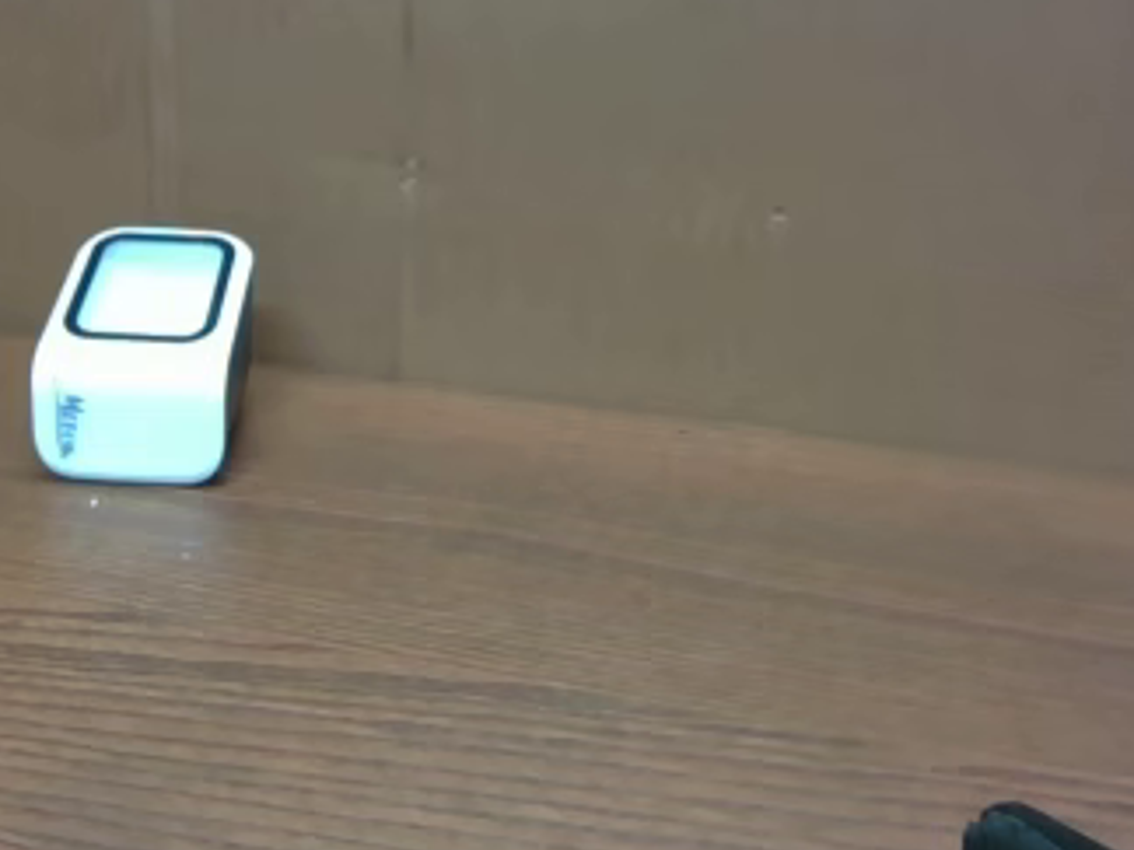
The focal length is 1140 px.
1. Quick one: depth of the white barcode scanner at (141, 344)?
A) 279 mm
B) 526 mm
B
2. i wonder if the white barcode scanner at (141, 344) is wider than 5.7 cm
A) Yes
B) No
A
